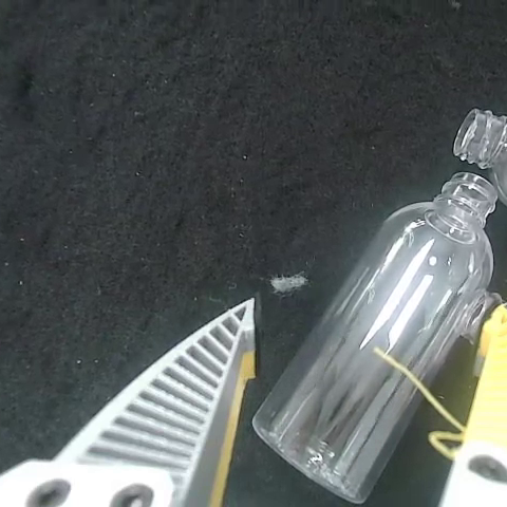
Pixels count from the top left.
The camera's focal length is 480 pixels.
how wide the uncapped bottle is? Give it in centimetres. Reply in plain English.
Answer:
Looks like 3.9 cm.
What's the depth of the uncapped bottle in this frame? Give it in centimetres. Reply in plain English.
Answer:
It's about 14.8 cm away.
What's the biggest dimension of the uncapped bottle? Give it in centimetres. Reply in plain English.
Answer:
Approximately 11.0 cm.
